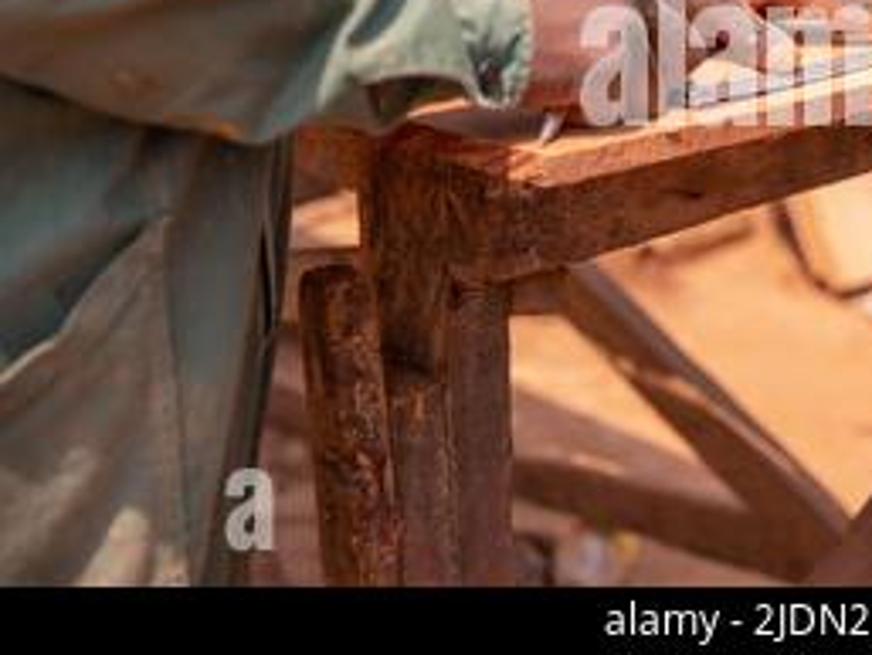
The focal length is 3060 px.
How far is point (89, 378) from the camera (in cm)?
161.9
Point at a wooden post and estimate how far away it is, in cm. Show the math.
Position in the image: (439, 375)
Edge pixels: (405, 140), (469, 585)
Size in pixels = √((469 - 405)² + (585 - 140)²) = 450 px
Real size ≈ 27.0 cm
Depth = focal length × real size / size in pixels = 3060 × 27.0 / 450 = 183.6 cm
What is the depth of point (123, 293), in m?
1.613
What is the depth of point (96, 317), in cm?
160.7
